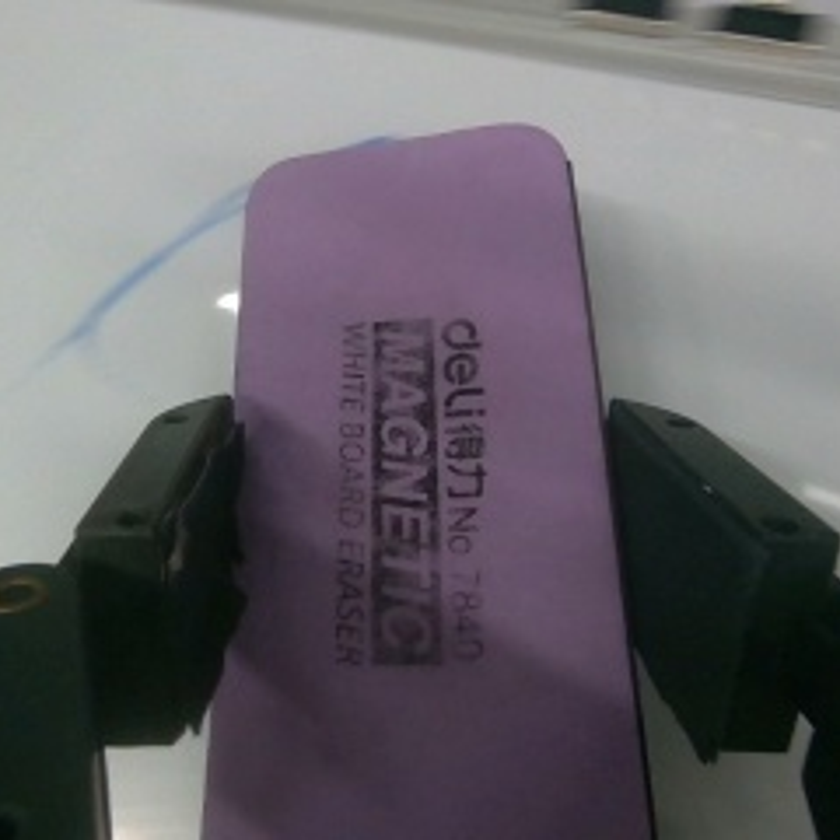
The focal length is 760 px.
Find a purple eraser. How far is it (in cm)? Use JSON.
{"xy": [421, 719], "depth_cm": 7.7}
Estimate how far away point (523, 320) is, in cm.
8.9
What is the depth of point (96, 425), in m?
0.146
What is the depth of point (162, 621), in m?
0.069
